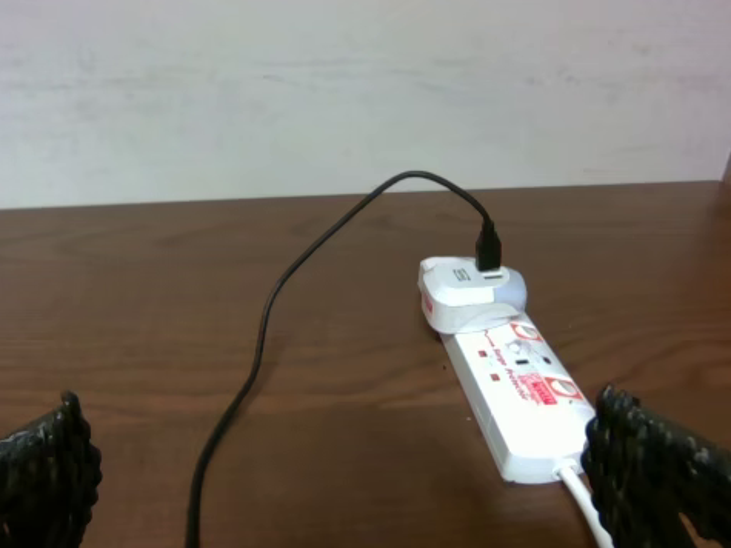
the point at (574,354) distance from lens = 37.7 cm.
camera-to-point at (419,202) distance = 59.8 cm.
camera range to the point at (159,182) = 58.0 cm.
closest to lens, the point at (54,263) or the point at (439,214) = The point at (54,263).
